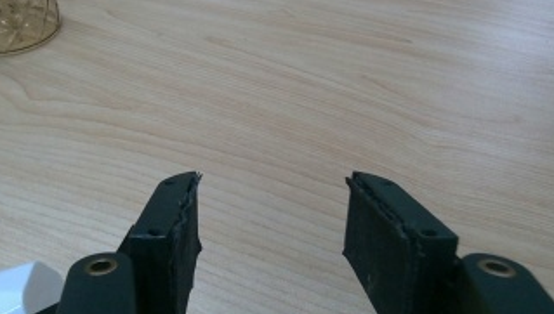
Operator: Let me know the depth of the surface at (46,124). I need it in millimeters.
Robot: 213
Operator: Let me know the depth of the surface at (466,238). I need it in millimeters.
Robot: 186
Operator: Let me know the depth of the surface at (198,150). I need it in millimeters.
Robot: 209
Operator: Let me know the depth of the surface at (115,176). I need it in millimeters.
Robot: 192
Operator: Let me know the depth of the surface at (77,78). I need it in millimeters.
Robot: 241
